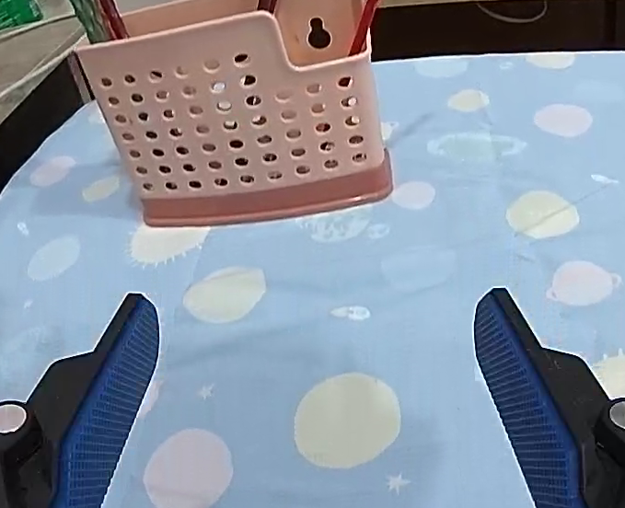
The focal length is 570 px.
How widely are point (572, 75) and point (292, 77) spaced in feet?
0.913

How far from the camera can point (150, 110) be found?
0.346 metres

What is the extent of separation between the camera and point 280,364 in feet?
0.997

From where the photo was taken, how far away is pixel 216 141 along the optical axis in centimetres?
35.7

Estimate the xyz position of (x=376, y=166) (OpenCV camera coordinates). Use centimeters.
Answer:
(4.3, -5.8, 37.5)

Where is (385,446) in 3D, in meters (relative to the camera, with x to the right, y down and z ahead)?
(0.034, 0.092, 0.260)

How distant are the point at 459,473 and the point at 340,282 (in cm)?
13.8

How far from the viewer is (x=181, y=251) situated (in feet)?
1.267

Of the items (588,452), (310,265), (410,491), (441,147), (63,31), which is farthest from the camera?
(63,31)

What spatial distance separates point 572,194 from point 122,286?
0.304 metres

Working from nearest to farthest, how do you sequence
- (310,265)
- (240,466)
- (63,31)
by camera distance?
(240,466) → (310,265) → (63,31)

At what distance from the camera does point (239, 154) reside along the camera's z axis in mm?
362

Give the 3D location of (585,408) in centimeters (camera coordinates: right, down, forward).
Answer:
(4.2, 2.6, 8.0)

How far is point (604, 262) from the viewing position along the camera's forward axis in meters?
0.302

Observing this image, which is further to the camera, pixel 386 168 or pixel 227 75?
pixel 386 168

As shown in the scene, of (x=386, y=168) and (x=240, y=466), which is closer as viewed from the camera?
(x=240, y=466)

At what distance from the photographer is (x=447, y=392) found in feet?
0.892

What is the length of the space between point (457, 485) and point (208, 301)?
185mm

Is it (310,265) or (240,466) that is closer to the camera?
(240,466)

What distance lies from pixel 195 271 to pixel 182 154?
7.8cm

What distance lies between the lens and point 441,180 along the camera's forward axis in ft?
1.271

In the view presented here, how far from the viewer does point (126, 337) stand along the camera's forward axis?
10.3 centimetres

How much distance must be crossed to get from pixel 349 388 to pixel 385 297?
0.203ft
